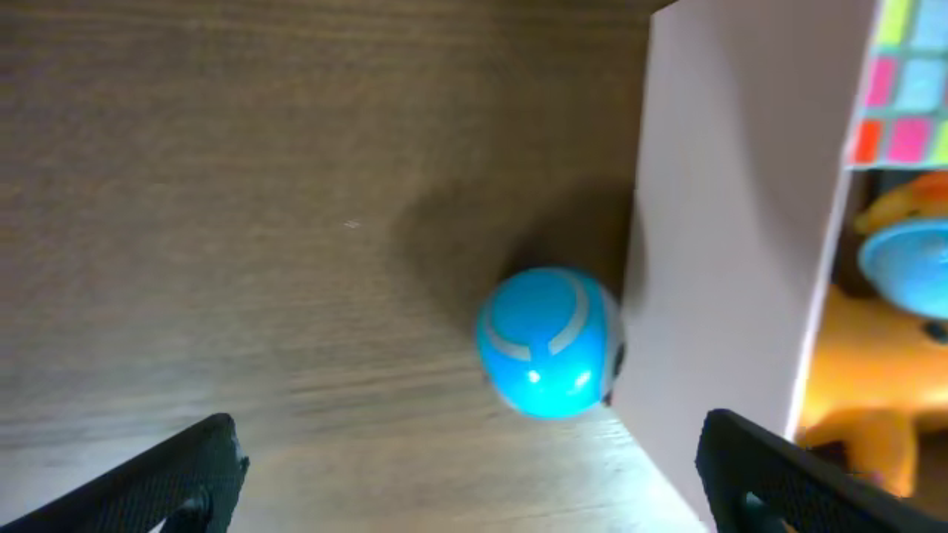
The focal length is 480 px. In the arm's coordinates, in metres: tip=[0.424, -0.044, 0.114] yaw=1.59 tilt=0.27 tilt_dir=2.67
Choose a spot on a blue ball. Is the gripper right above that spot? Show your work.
Blue ball: at (548, 344)
Going straight down, the gripper lands at: (435, 283)
Offset right in the picture: about 0.037 m
Offset up in the picture: about -0.009 m
Picture right, in the arm's axes = (cos(yaw), sin(yaw)) = (cos(1.59), sin(1.59)) = (-0.019, 1.000)
Picture up, in the arm's axes = (-sin(yaw), cos(yaw)) = (-1.000, -0.019)
Move = offset right * picture right + offset up * picture up = 0.037 * (-0.019, 1.000) + (-0.009) * (-1.000, -0.019) = (0.008, 0.037) m
Goal = tip + move = (0.424, -0.044) + (0.008, 0.037) = (0.432, -0.007) m
Length of the move = sqrt(0.008^2 + 0.037^2) = 0.038 m
Lined up (within 0.02 m)? 0.038 >= 0.02, so no
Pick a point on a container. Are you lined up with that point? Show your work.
Container: at (728, 222)
Going straight down, the gripper lands at: (435, 283)
Offset right in the picture: about 0.090 m
Offset up in the picture: about 0.036 m
Picture right, in the arm's axes = (cos(yaw), sin(yaw)) = (cos(1.59), sin(1.59)) = (-0.019, 1.000)
Picture up, in the arm's axes = (-sin(yaw), cos(yaw)) = (-1.000, -0.019)
Move = offset right * picture right + offset up * picture up = 0.090 * (-0.019, 1.000) + 0.036 * (-1.000, -0.019) = (-0.038, 0.089) m
Goal = tip + move = (0.424, -0.044) + (-0.038, 0.089) = (0.386, 0.045) m
Length of the move = sqrt((-0.038)^2 + 0.089^2) = 0.097 m
Lined up (within 0.02 m)? 0.097 >= 0.02, so no
